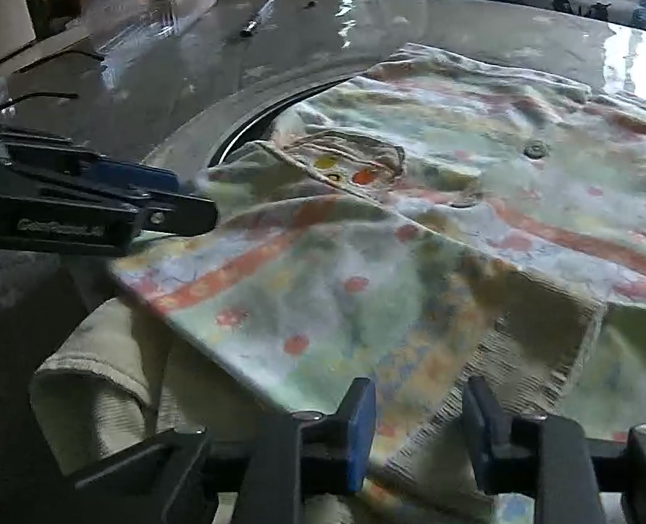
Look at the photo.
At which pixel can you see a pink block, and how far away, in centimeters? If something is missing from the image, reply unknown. unknown
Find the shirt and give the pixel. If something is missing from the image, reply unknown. column 526, row 211
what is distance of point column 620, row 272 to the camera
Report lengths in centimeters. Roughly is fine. 20
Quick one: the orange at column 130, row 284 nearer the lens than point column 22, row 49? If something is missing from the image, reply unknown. unknown
